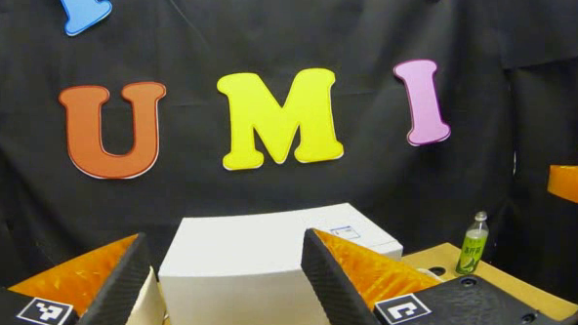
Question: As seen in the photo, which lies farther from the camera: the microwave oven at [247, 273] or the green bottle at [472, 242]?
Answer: The green bottle

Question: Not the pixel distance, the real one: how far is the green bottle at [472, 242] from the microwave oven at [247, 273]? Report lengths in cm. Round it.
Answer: Around 51 centimeters

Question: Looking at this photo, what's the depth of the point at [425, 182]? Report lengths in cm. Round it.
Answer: Around 92 centimeters

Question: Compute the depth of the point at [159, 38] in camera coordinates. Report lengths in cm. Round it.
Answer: Around 71 centimeters

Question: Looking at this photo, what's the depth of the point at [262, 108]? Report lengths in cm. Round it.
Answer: Around 80 centimeters

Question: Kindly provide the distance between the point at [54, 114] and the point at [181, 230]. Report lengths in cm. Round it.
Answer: Around 50 centimeters

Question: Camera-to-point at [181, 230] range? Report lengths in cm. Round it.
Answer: Around 59 centimeters

